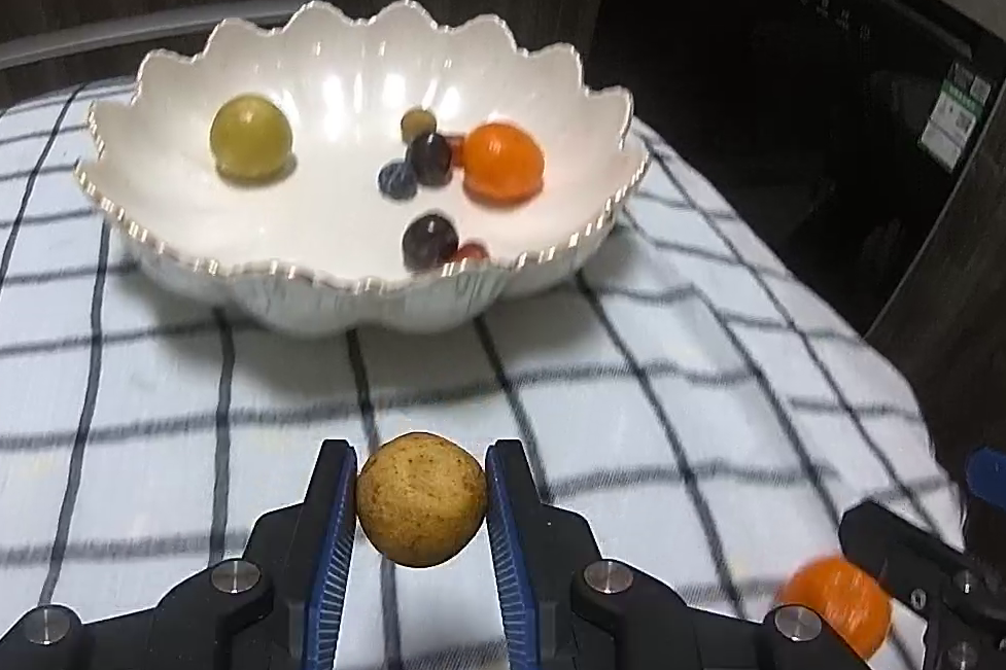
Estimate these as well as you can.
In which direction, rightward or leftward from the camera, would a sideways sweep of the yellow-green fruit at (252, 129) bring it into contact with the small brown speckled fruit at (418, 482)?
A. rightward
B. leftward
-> A
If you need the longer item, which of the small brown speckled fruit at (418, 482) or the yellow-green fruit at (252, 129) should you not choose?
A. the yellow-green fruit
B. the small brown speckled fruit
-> B
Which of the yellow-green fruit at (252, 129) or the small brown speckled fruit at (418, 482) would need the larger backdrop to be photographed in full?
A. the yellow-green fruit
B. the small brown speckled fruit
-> A
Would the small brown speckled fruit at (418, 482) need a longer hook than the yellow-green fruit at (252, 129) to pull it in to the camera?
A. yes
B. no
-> B
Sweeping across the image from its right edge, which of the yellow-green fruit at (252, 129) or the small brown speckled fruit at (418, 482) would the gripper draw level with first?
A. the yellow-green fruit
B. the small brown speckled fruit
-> B
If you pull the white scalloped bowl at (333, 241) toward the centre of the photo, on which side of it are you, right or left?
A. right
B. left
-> A
